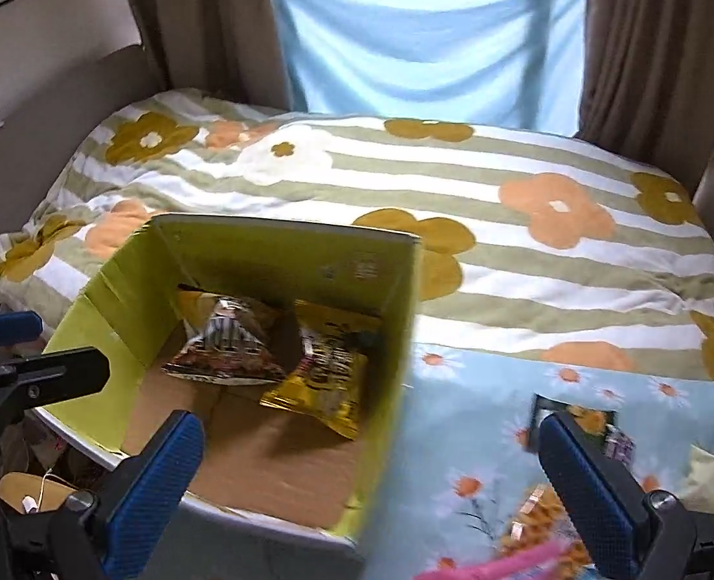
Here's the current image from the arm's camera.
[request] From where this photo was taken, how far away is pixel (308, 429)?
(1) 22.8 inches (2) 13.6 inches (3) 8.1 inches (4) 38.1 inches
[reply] 2
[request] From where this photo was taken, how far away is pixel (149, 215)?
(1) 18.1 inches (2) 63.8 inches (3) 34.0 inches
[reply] 3
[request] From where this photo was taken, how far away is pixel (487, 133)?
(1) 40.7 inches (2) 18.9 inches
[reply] 1
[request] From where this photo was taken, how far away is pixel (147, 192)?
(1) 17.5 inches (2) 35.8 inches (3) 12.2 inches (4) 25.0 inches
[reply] 2
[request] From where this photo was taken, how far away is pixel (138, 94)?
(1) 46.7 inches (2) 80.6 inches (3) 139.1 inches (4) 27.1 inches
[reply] 1
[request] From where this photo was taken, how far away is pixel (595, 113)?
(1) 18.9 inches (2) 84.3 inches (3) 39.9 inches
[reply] 3
